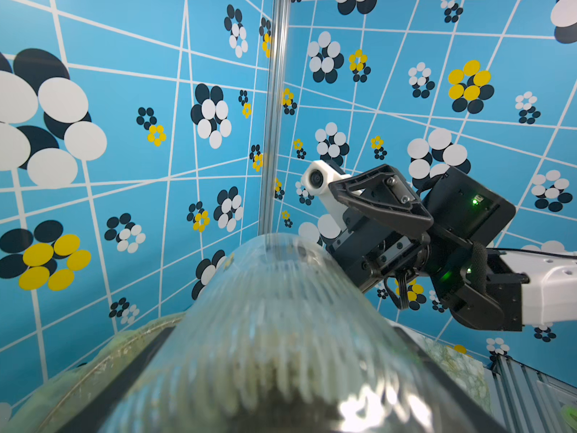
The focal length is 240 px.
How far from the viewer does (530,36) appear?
18.06 inches

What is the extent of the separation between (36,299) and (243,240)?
0.526 m

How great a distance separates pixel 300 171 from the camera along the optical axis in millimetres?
772

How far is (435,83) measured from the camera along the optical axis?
1.806 ft

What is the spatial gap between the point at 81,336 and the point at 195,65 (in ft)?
1.736

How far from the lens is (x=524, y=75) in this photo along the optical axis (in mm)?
482

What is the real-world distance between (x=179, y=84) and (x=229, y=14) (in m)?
0.198

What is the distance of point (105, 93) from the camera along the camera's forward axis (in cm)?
35.1

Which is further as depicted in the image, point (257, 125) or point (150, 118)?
point (257, 125)

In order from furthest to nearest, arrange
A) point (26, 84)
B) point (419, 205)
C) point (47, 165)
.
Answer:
point (47, 165) > point (26, 84) > point (419, 205)

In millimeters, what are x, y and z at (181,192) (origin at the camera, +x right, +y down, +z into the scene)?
(-243, -52, 536)

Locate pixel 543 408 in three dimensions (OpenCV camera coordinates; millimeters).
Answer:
(538, 381, 558)

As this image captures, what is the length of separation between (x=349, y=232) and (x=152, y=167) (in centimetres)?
39.5

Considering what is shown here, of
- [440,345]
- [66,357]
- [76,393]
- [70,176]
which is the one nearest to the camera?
[76,393]

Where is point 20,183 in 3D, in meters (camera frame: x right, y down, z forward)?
(-0.350, -0.041, 0.298)

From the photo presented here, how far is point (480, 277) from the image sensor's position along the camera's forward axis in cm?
25.1

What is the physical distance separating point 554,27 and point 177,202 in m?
0.794

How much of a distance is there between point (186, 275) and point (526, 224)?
807 millimetres

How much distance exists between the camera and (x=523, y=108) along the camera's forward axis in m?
0.501

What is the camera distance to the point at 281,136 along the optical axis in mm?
763

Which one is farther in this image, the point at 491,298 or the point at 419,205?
the point at 491,298

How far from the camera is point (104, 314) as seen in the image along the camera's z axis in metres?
0.460

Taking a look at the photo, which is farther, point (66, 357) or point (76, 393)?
point (66, 357)
